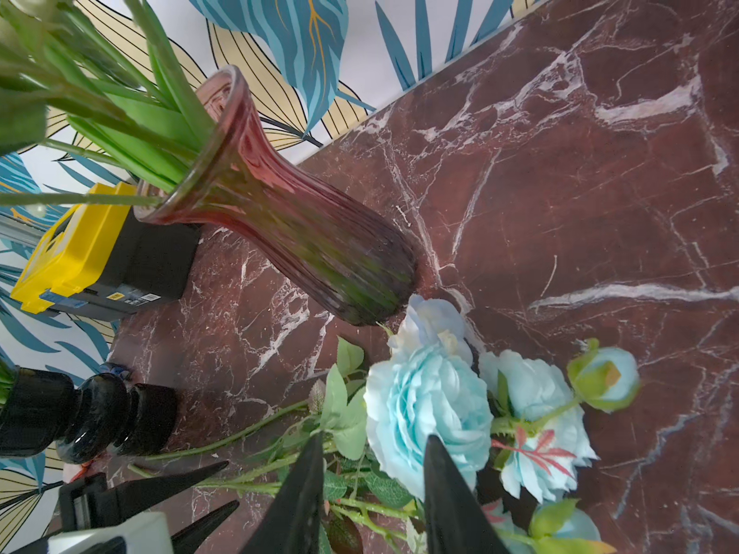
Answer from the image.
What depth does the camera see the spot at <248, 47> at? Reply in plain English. The range from the camera to the spot at <248, 47> is 16.6in.
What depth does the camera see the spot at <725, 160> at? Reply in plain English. The range from the camera to the spot at <725, 160> is 8.3in.
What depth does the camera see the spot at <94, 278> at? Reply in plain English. The range from the camera to the spot at <94, 278> is 19.2in.
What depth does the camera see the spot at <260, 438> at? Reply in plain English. The range from the camera to the spot at <260, 438> is 14.1in.
